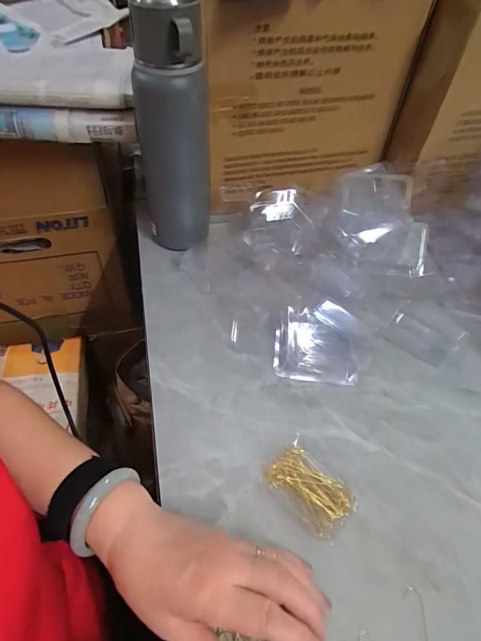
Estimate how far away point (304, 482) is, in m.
0.317
